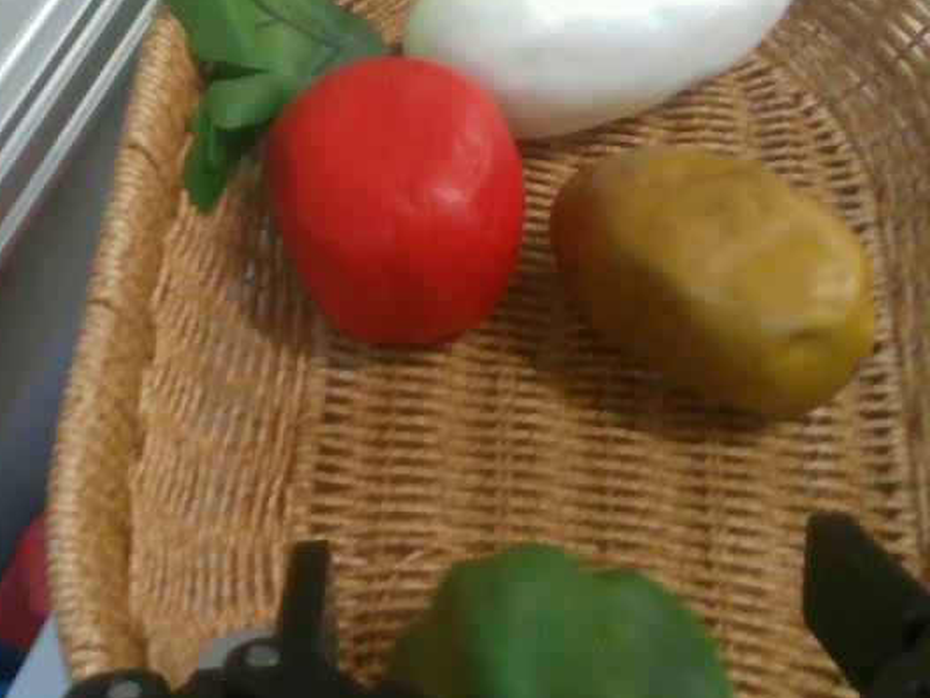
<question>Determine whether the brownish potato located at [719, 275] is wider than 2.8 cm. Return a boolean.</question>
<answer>true</answer>
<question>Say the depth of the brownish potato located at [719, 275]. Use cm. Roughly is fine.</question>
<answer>26 cm</answer>
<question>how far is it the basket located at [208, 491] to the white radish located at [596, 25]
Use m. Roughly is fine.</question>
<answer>0.17 m</answer>
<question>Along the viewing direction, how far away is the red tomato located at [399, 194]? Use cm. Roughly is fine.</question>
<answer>27 cm</answer>
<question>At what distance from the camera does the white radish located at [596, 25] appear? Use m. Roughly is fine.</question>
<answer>0.30 m</answer>
